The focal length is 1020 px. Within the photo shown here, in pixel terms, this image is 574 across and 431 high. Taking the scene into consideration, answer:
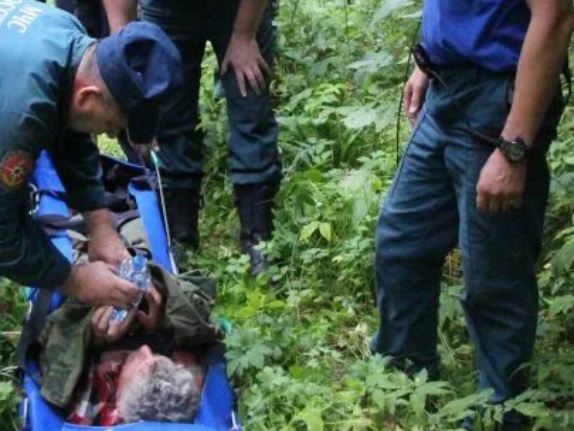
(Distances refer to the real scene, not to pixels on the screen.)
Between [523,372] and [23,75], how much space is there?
1945mm

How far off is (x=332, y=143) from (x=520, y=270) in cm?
238

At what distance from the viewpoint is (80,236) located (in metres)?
4.16

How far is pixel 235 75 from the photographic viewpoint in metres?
4.71

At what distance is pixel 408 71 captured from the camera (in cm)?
436

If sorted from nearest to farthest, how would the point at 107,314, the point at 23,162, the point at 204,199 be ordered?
the point at 23,162 < the point at 107,314 < the point at 204,199

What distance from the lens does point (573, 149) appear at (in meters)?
5.27

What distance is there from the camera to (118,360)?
3690mm

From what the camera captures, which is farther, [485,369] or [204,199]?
[204,199]

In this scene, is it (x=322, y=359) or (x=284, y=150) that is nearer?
(x=322, y=359)

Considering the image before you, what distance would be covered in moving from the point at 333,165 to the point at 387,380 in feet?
7.78

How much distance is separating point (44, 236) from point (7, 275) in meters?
0.19

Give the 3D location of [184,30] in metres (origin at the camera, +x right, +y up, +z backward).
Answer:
(-0.48, 0.88, -4.81)

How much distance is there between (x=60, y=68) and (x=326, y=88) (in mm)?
3123

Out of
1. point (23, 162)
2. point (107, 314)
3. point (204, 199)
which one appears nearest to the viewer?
point (23, 162)

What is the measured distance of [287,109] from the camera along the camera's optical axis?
6095 mm

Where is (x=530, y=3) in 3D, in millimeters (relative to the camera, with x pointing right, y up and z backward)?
(702, 621, -3070)

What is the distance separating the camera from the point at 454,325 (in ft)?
14.3

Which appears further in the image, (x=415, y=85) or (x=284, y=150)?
(x=284, y=150)

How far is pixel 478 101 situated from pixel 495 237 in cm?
43

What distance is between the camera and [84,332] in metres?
3.59

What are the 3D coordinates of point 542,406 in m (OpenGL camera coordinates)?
(0.77, -0.58, -3.36)

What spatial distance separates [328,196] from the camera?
16.6 ft
